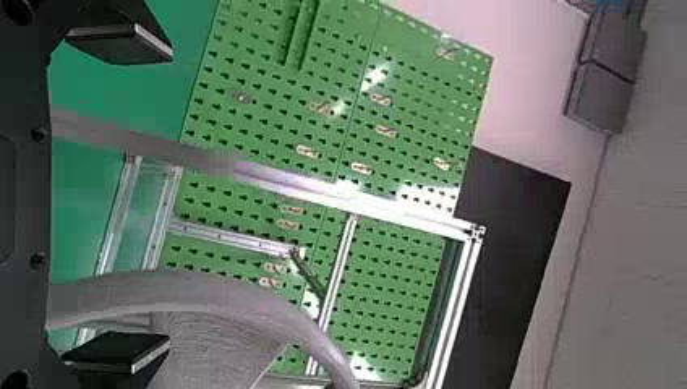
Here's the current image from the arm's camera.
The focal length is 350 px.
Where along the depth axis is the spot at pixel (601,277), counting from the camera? That's 164.0 cm.
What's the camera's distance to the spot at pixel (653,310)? I'd say 145.7 cm.
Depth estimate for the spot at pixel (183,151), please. Its depth is about 28.1 cm.
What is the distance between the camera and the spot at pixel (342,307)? Somewhere near 124.1 cm.
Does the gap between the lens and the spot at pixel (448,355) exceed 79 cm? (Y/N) N
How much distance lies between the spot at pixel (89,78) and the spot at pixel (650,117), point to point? It's about 212.9 cm.
